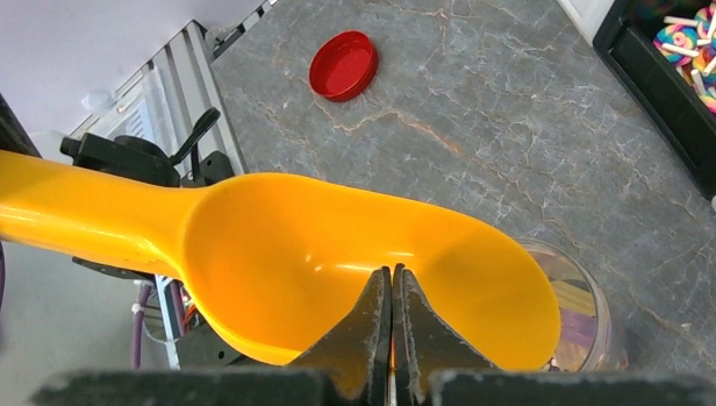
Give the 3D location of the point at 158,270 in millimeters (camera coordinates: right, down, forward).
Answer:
(-57, 19, 148)

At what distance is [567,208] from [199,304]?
23.7 cm

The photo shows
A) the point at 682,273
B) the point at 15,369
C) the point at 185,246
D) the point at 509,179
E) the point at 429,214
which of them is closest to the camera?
the point at 185,246

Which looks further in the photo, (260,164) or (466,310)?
(260,164)

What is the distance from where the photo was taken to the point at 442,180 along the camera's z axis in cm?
35.7

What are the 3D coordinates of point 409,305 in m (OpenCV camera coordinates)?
(0.011, 0.022, 0.108)

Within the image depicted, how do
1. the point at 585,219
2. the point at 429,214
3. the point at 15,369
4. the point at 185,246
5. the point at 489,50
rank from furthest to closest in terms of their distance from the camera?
1. the point at 15,369
2. the point at 489,50
3. the point at 585,219
4. the point at 429,214
5. the point at 185,246

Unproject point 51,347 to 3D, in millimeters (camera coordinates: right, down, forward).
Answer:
(-314, 149, 535)

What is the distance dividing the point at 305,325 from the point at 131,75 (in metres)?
0.592

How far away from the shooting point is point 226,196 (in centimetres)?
15.5

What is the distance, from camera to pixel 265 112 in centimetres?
48.8

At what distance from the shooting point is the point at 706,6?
280 millimetres

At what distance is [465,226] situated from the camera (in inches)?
6.62

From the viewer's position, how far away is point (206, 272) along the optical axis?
0.145 meters

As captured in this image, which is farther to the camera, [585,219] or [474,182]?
[474,182]

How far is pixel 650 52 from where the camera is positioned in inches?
10.33

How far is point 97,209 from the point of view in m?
0.145

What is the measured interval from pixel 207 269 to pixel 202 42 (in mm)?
516

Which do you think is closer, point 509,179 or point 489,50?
point 509,179

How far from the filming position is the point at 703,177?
0.778 feet

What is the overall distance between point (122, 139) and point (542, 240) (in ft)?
0.931

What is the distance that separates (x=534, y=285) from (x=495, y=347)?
2.6cm

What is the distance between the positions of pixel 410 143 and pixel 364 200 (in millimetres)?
225
